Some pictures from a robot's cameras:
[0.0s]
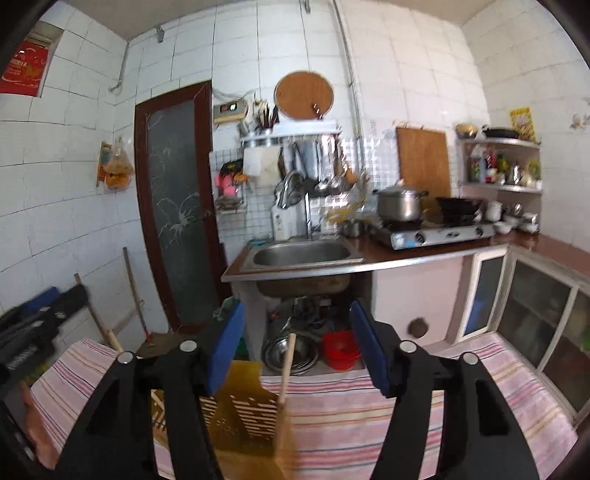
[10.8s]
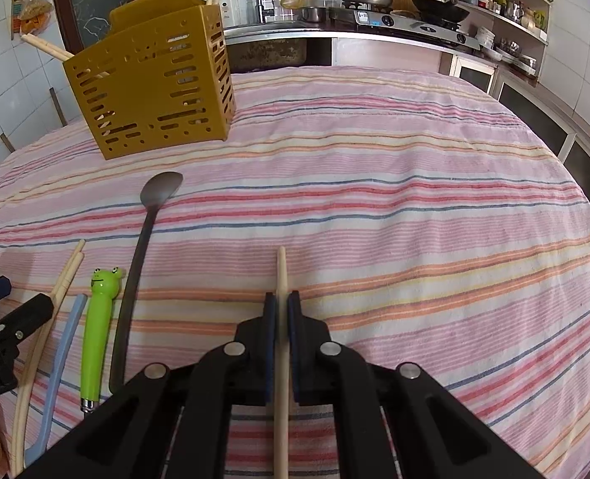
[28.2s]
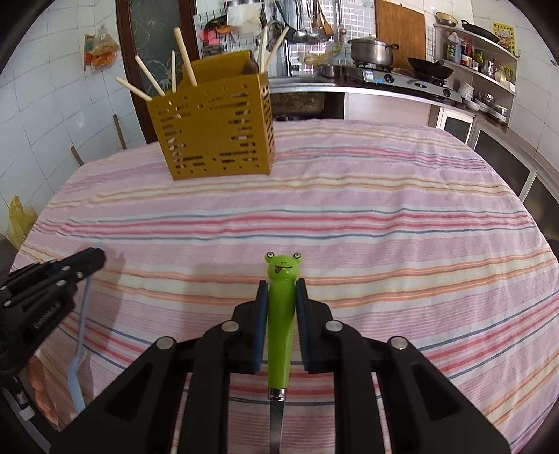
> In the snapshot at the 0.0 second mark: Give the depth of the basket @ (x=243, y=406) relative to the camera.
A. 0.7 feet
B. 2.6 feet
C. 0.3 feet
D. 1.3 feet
A.
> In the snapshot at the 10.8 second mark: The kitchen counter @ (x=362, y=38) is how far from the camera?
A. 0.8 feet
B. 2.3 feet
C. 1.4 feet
B.
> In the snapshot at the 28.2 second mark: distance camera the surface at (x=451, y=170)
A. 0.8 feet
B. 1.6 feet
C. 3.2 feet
A.
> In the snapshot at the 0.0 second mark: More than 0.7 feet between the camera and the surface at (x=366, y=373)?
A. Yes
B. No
A.
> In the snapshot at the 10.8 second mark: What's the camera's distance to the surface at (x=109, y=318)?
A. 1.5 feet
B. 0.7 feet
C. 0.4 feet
C.
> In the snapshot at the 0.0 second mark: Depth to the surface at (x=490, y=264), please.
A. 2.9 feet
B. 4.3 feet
A.
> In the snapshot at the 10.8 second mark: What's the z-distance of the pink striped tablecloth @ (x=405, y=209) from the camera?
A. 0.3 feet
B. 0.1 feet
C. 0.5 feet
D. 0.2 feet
C.
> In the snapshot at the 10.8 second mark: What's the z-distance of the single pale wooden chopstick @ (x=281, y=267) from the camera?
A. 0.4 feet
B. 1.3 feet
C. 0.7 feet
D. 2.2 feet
A.
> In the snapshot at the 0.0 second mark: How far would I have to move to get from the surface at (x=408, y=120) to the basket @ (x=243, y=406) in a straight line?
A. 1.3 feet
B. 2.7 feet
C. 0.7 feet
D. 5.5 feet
D.
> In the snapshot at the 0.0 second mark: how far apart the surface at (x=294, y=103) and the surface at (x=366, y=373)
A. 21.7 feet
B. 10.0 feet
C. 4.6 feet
C.
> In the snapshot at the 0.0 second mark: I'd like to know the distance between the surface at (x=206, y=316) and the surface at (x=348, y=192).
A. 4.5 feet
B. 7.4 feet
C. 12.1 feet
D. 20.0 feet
A.
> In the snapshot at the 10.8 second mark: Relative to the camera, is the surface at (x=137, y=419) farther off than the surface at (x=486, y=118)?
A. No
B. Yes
A.
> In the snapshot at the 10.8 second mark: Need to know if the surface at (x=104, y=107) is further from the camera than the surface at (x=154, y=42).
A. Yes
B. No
A.
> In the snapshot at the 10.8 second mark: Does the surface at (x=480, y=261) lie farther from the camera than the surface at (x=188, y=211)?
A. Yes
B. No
B.
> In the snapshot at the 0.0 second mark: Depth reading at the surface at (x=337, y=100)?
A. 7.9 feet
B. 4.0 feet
B.
